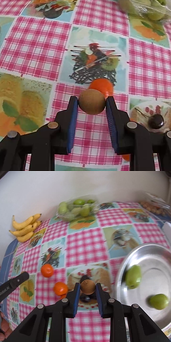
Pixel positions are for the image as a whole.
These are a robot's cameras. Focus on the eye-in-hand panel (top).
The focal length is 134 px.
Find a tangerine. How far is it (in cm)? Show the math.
Location: (101, 87)
Opposite edges: (92, 81), (113, 92)
Size in the image = sqrt((113 - 92)^2 + (92 - 81)^2) = 24 px
Actual size ≈ 3.6 cm
Distance = focal length * actual size / size in the image = 134 * 3.6 / 24 = 20.1 cm
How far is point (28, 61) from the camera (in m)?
0.22
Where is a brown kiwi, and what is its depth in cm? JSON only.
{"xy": [91, 104], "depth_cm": 11.9}
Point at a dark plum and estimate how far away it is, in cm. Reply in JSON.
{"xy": [156, 121], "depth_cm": 19.6}
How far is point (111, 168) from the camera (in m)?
0.17
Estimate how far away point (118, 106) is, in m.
0.21
